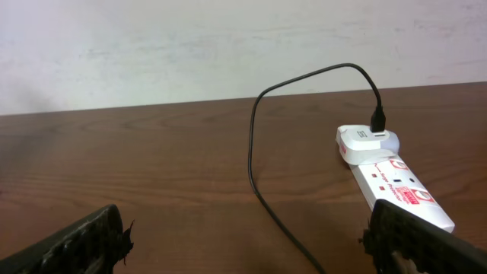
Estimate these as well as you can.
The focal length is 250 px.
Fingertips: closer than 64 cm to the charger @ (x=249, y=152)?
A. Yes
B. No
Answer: A
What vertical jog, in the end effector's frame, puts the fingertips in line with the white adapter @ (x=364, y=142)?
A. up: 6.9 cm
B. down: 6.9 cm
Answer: B
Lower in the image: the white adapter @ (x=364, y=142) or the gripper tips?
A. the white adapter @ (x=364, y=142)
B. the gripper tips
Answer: B
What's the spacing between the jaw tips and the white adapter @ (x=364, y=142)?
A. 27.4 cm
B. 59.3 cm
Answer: A
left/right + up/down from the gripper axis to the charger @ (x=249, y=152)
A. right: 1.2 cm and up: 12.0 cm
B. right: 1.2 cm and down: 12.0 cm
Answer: B
